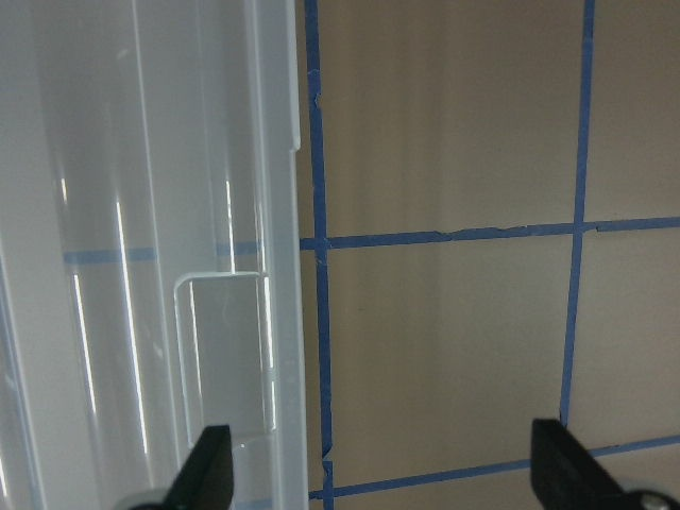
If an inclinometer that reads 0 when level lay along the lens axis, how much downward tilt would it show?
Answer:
74°
